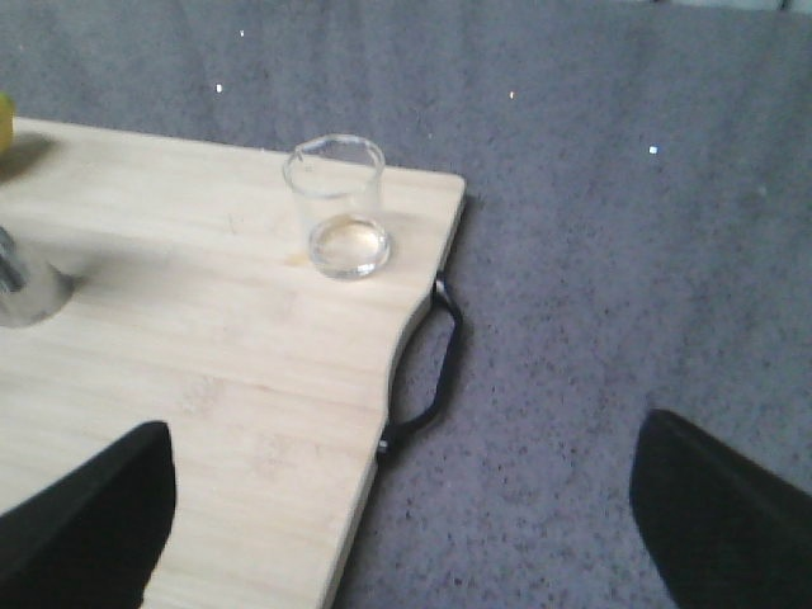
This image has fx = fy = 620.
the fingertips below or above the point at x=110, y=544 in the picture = Above.
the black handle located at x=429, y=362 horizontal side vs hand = Right.
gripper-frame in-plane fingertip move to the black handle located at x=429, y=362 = Right: 0.011 metres; down: 0.071 metres.
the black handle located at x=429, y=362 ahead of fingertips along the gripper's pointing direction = 0.178 metres.
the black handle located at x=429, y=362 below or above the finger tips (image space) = Above.
